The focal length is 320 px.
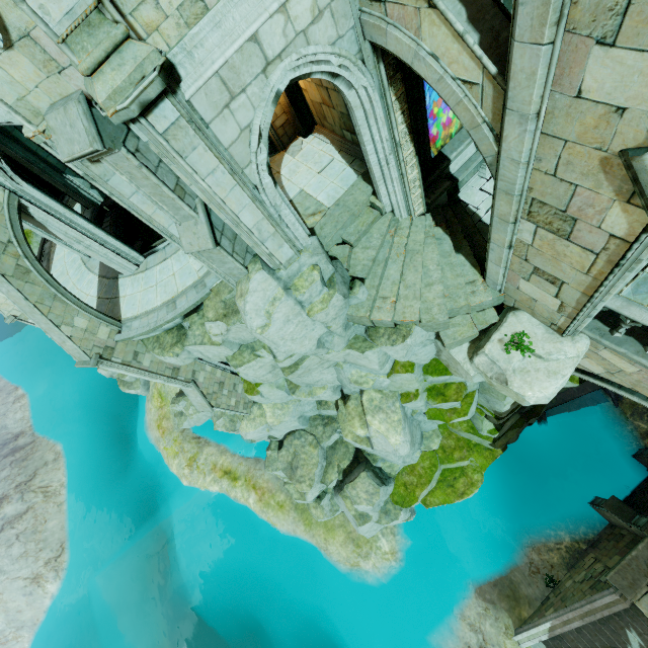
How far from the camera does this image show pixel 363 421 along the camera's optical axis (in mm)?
15523

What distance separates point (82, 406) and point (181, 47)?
42209 millimetres

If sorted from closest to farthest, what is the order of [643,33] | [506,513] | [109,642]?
1. [643,33]
2. [506,513]
3. [109,642]

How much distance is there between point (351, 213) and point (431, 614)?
852 inches

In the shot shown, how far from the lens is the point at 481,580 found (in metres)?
17.5

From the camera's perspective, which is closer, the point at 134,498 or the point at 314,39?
the point at 314,39

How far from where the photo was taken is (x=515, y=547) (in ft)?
57.6

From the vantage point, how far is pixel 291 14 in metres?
5.17

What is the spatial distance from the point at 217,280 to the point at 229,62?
731cm

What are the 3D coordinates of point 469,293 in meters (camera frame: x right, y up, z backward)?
(4.31, 0.92, -9.62)

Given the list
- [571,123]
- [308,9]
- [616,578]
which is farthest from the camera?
[616,578]

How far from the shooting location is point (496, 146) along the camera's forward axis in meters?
5.67

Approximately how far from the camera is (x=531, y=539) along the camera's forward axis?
17.3 metres

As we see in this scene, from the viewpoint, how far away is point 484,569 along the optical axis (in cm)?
1783

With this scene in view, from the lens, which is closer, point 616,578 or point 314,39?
point 314,39

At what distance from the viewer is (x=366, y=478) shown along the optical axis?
16.7 metres

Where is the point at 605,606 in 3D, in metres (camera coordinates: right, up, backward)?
(10.81, -10.85, -12.42)

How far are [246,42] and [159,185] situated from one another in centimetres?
273

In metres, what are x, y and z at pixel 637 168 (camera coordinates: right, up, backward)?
(3.93, 1.95, -4.06)

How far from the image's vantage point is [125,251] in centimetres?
1291

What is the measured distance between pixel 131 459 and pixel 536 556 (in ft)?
114

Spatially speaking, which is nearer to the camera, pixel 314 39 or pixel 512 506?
pixel 314 39

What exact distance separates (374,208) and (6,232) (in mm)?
11057
